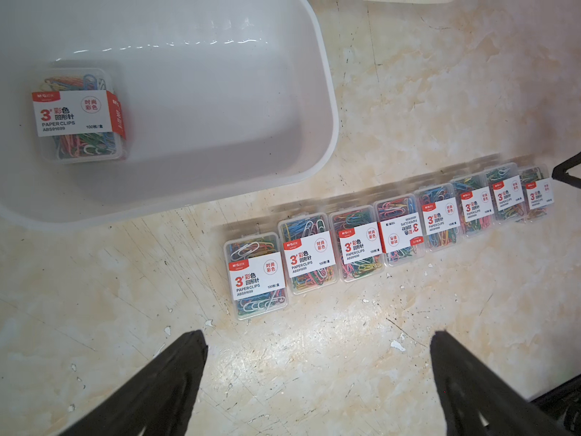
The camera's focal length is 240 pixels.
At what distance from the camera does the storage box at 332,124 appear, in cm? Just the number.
19.9
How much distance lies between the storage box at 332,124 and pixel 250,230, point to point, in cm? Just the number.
12.5
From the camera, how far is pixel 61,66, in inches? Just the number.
8.7
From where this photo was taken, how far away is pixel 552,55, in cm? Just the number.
32.5
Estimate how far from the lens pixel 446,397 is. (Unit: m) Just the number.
0.082
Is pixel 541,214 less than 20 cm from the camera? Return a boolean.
False
